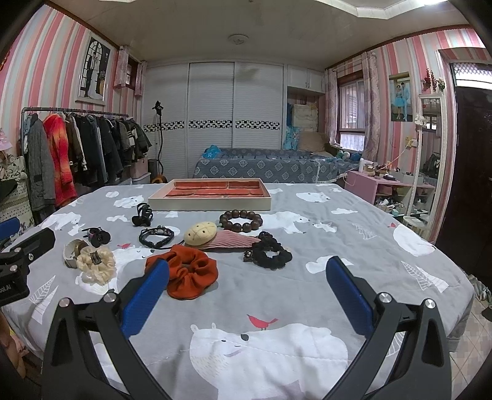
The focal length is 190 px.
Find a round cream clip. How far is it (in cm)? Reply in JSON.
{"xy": [200, 234], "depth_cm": 29.8}
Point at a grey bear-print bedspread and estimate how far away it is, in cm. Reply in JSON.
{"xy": [302, 295], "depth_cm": 21.2}
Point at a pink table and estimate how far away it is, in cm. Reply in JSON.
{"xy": [377, 182], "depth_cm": 151.7}
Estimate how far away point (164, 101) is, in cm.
322.0
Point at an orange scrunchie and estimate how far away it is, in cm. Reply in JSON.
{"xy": [184, 274], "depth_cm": 21.4}
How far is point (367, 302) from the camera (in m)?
0.06
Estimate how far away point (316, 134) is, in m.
3.73
